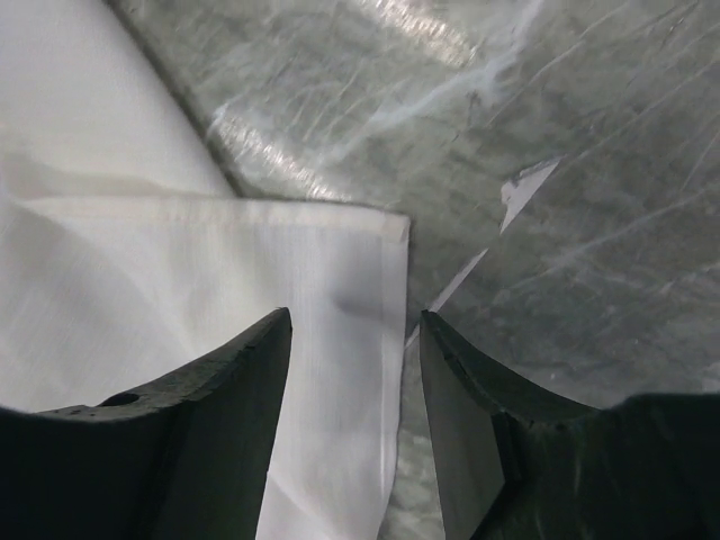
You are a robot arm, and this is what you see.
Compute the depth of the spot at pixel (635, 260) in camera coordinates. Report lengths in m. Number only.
0.146
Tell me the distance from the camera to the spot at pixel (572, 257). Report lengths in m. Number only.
0.150
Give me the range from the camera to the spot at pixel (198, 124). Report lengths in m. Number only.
0.168
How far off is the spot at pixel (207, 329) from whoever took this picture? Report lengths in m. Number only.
0.184
